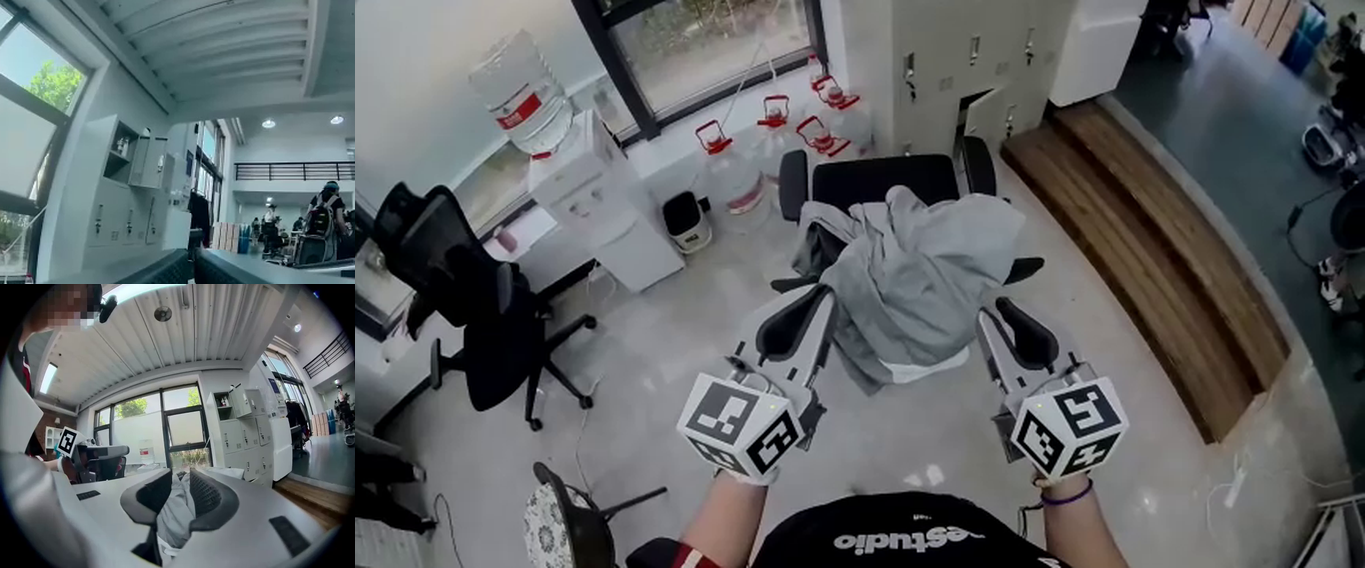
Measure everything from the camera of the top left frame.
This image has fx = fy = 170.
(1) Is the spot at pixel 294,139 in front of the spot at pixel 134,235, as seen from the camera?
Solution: Nope.
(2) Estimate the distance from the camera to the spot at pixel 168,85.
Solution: About 2.64 meters.
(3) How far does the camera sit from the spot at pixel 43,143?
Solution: About 1.50 meters.
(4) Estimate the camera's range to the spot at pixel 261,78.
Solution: About 2.21 meters.
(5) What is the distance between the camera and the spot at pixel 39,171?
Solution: About 1.45 meters.
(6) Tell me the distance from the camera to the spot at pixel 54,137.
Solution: About 1.58 meters.
